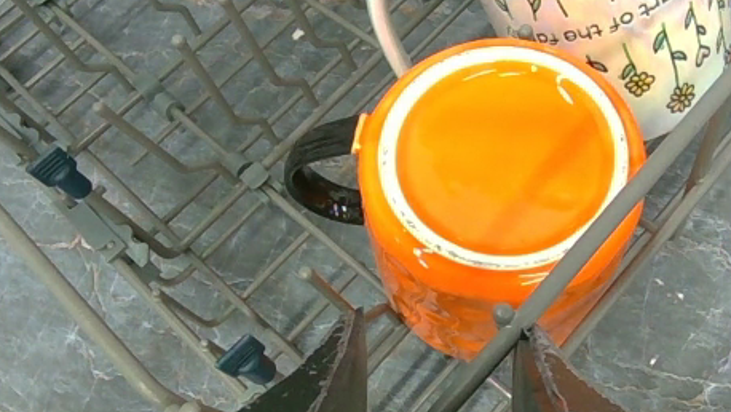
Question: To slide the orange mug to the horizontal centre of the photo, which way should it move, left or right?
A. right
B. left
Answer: B.

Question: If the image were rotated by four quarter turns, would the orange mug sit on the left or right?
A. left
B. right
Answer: B.

